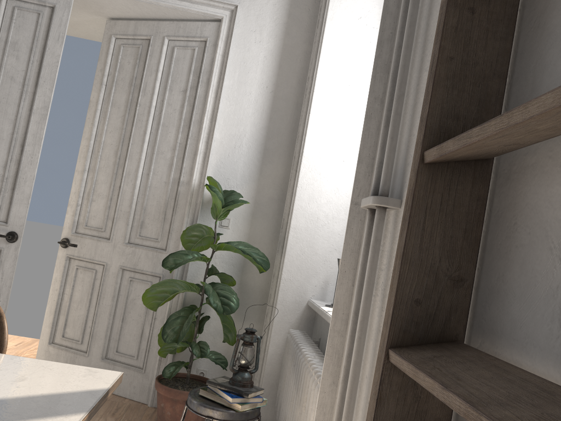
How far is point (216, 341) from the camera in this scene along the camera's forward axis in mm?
3438

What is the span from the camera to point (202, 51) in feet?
11.9

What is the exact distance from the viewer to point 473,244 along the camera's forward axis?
632 mm

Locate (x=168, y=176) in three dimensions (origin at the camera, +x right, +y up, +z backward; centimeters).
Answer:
(-83, 28, -358)

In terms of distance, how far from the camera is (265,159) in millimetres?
3543

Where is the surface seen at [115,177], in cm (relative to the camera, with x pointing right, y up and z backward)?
(-126, 28, -372)

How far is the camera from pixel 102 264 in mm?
3655

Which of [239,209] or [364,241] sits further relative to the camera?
[239,209]

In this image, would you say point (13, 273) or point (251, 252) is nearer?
point (251, 252)

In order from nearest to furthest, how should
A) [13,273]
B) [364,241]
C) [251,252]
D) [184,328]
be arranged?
1. [364,241]
2. [184,328]
3. [251,252]
4. [13,273]

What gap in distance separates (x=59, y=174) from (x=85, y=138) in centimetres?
4194

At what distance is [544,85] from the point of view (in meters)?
0.57

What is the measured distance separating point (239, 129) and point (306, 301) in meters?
1.33

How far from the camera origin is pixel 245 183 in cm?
352

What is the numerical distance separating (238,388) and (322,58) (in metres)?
2.18

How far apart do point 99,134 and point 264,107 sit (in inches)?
52.9

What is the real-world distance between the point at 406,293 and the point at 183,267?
295 cm

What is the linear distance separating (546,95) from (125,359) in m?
3.58

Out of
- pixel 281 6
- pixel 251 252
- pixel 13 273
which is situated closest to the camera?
pixel 251 252

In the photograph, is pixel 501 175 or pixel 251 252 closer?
pixel 501 175

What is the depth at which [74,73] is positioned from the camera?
40.1 m

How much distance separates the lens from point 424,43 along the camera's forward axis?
1.05m

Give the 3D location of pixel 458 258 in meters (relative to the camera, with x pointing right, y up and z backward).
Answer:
(0.23, -0.06, -0.63)
